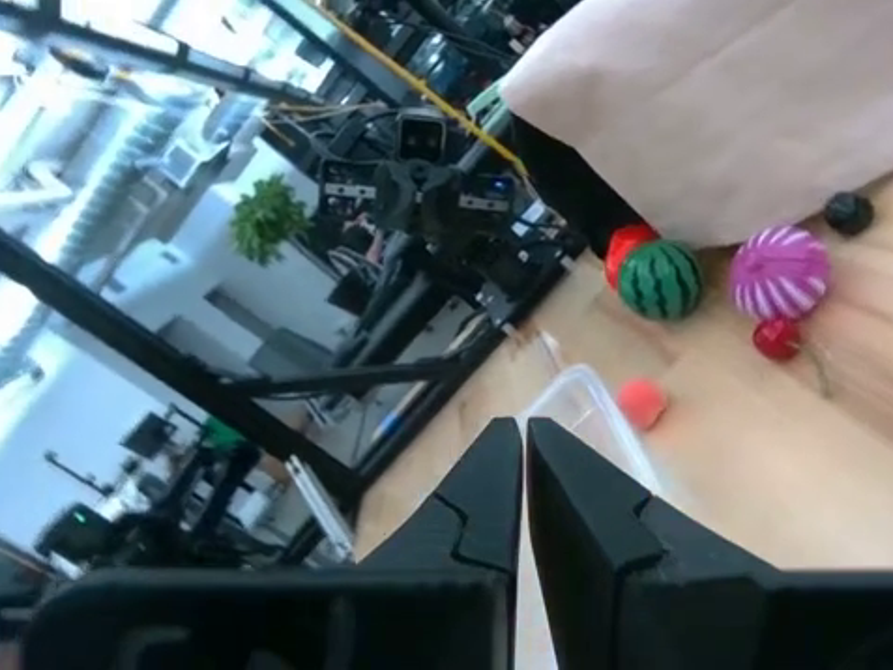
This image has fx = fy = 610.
<question>If the image were rotated by two quarter turns, would the magenta-and-white striped ball at (781, 261) sit on the left or right?
A. left
B. right</question>
<answer>A. left</answer>
<question>For the magenta-and-white striped ball at (781, 261) to come early in a sideways sweep across the picture, which side should the sweep start on, right or left?
A. right
B. left</question>
<answer>A. right</answer>
